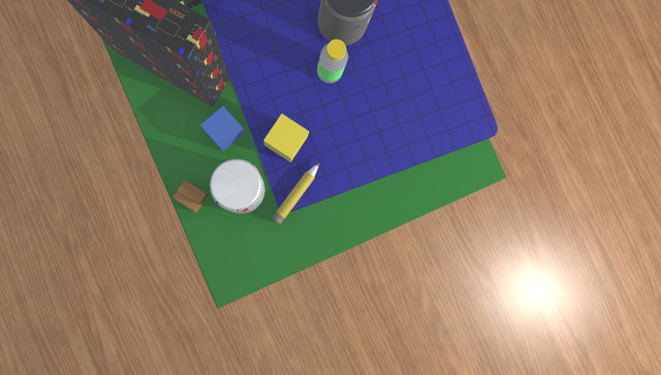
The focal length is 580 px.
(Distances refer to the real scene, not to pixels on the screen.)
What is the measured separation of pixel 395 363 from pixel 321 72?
122.8cm

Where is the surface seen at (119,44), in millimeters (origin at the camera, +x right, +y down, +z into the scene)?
(-323, -220, 889)

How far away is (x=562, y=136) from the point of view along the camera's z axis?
6.624 feet

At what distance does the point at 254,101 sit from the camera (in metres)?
1.006

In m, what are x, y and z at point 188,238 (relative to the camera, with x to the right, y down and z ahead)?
(-0.239, 0.086, 0.981)

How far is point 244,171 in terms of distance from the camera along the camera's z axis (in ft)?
2.856

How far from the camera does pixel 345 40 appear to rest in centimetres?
99.6

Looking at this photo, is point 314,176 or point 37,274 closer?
point 314,176

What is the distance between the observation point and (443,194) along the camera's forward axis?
1.025 metres

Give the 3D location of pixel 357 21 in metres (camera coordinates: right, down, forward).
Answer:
(0.042, -0.260, 0.907)

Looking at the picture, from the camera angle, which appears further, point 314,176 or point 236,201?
point 314,176

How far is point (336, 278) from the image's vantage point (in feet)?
6.279

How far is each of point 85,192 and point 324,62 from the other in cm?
123.6

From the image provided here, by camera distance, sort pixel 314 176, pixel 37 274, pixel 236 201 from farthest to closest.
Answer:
pixel 37 274, pixel 314 176, pixel 236 201

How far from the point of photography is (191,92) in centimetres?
97.1

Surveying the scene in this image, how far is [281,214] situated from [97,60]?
4.058 ft

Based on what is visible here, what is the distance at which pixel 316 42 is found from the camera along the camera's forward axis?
1.023 metres

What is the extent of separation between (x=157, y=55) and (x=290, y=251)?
1.269ft

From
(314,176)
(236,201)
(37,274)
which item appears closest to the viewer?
(236,201)

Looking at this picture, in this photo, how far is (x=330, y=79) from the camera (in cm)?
99.3

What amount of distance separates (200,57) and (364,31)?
35.6 cm

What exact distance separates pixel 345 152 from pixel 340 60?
171mm
